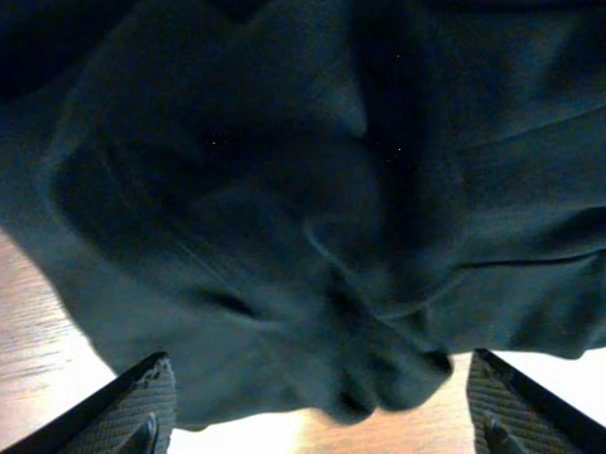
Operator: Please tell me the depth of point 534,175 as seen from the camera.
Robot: The depth is 13.9 centimetres.
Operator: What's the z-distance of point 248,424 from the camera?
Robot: Looks like 24.7 centimetres.
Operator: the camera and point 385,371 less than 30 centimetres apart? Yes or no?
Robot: Yes
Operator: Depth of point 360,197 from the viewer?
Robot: Maybe 14.7 centimetres.
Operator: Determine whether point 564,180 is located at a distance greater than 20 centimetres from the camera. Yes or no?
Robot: No
